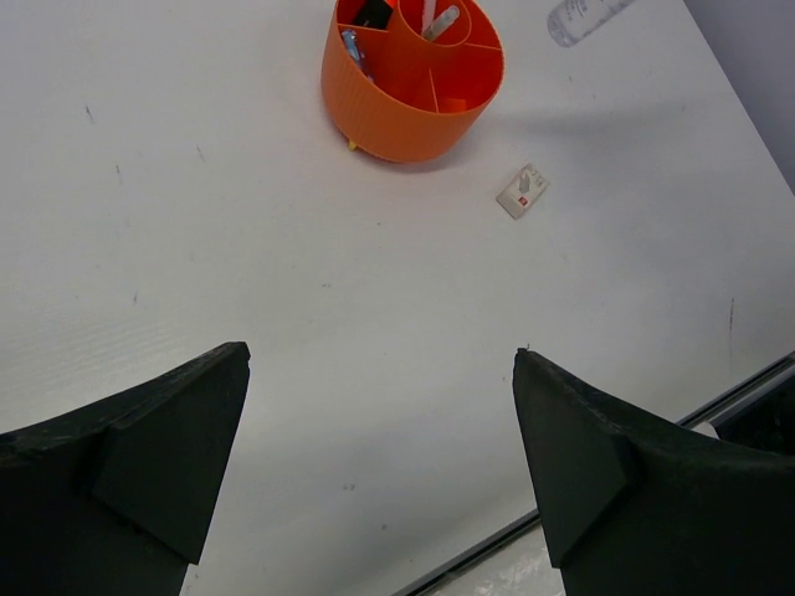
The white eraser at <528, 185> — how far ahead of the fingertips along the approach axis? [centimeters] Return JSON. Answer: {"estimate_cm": 31.9}
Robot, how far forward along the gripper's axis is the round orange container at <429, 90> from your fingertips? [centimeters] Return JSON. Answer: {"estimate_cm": 29.5}
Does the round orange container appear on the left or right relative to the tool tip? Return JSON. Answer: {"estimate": "right"}
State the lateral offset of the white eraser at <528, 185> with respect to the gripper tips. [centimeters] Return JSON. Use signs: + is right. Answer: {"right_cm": 13.4}
